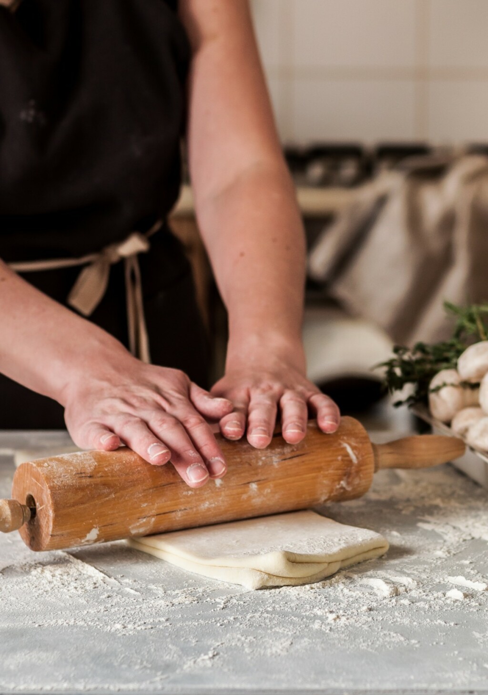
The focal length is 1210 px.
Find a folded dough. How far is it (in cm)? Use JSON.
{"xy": [266, 548], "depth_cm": 83.2}
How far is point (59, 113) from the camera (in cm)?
112.1
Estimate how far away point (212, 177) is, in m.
1.172
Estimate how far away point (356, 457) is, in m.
0.928
